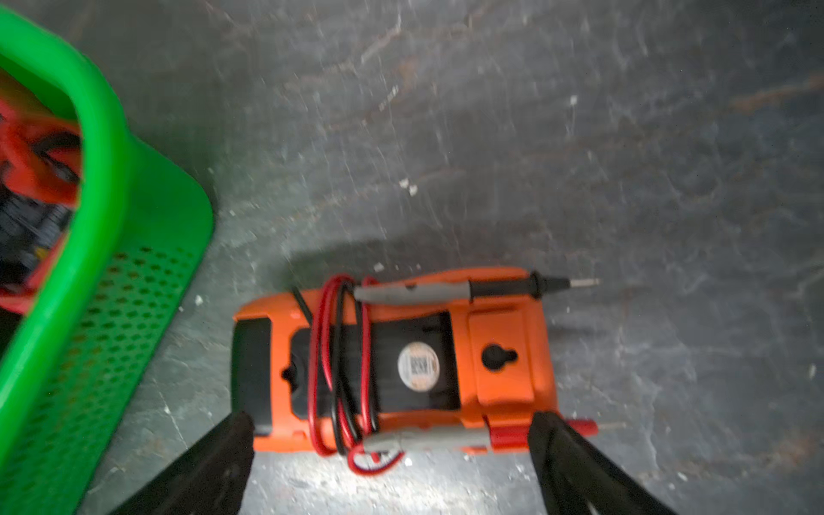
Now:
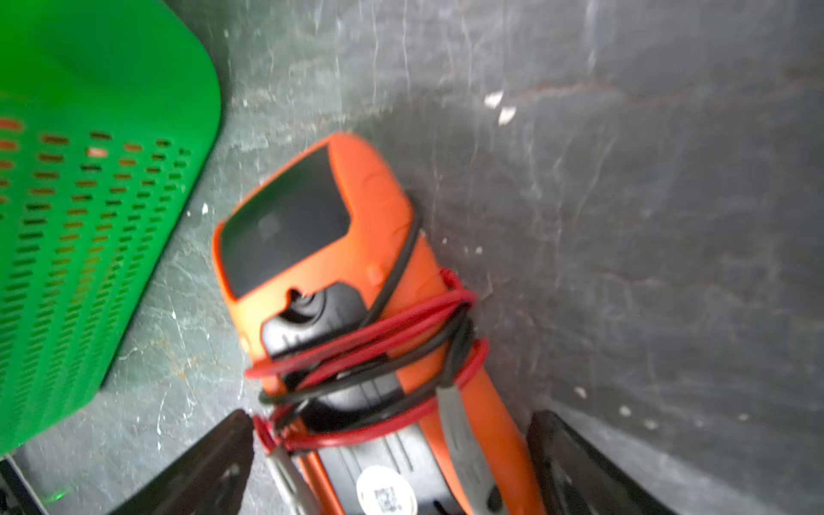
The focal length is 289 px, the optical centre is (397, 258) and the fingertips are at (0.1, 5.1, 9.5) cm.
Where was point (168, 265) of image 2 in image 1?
[159, 362]
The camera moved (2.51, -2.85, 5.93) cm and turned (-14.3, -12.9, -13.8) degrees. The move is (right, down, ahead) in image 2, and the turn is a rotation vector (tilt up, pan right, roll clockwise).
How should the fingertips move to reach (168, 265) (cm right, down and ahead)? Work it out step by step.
Match in image 1: (159, 362)
Lens distortion: small
With the camera's turn undone = (159, 362) rotated by (14.3, 12.9, 13.8) degrees = (251, 236)
Parallax in x = 251 − 168 = 83 px
Pixels from centre = 251 − 397 = -146 px
Depth = (focal length × move right − pixels from centre × move ahead) ÷ parallax = (289 × 2.51 − (-146) × 5.93) ÷ 83 = (725.39 − (-865.78)) ÷ 83 = 1591.17 ÷ 83 = 19.2 cm
Right of the camera = (x − centre x) × depth ÷ focal length = (168 − 397) × 19.2 ÷ 289 = -15.2 cm
Down from the camera = (y − centre y) × depth ÷ focal length = (265 − 258) × 19.2 ÷ 289 = 0.5 cm
From the fingertips = (right, down, depth) − fingertips = (-15.2, 0.5, 19.2) − (0.1, 5.1, 9.5) = (-15.3, -4.6, 9.7) cm
Would the fingertips close on that exact spot? no
